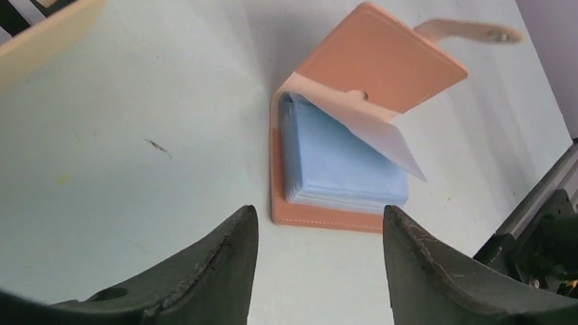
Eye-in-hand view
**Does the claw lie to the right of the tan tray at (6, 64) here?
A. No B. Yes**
B

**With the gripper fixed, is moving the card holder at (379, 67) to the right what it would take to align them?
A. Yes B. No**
B

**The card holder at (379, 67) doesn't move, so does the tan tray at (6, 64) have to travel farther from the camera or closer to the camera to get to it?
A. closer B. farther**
B

